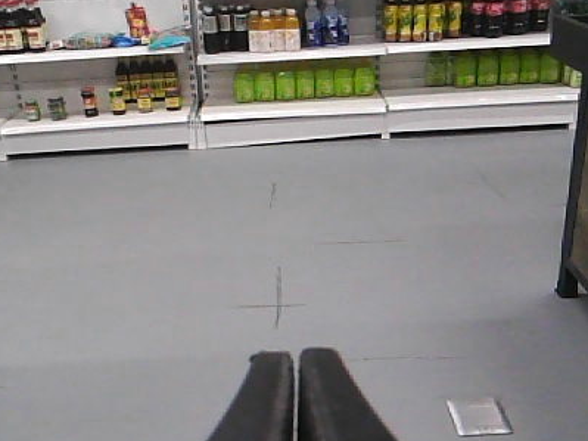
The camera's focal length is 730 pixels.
From where the picture was taken, pixel (217,347) is about 6.3 feet away.
Comparing how far pixel (431,244) and pixel (25,220) are from the camera, the nearer is pixel (431,244).
In camera coordinates, pixel (50,288) has a depth of 7.4 feet.
Between pixel (180,303) and pixel (531,210), the one more in the foreground is pixel (180,303).
The 3D distance between pixel (164,233) and pixel (531,210) comes to 4.3 feet.
Pixel (180,303) and pixel (25,220) sit about 3.2 feet from each other.
In this image, the depth of pixel (164,233) is roughly 8.5 feet.
